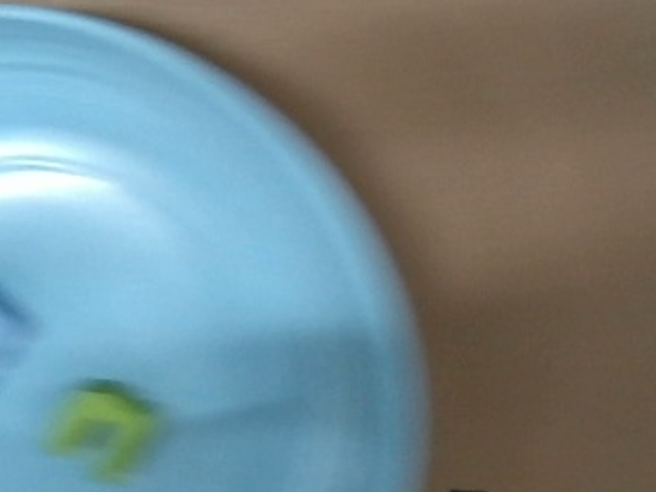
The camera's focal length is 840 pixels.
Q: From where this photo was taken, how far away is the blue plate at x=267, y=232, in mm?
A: 210 mm
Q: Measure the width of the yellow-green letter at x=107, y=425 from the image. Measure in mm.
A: 26 mm
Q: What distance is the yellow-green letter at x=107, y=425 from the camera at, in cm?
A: 22.4 cm
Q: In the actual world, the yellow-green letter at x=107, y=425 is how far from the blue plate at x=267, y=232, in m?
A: 0.068 m
